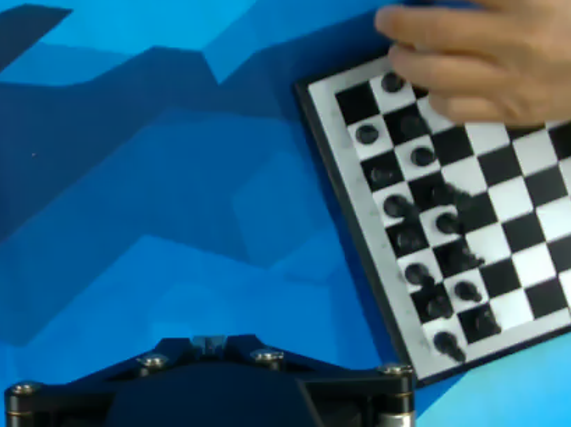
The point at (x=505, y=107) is 77 mm above the table.
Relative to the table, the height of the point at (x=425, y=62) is 68 mm.
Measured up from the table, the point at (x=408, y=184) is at 17 mm.
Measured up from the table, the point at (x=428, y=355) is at 20 mm.
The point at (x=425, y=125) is 17 mm above the table.
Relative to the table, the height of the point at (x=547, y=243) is 17 mm.
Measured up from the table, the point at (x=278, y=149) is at 0 mm.
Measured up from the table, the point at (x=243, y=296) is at 0 mm.
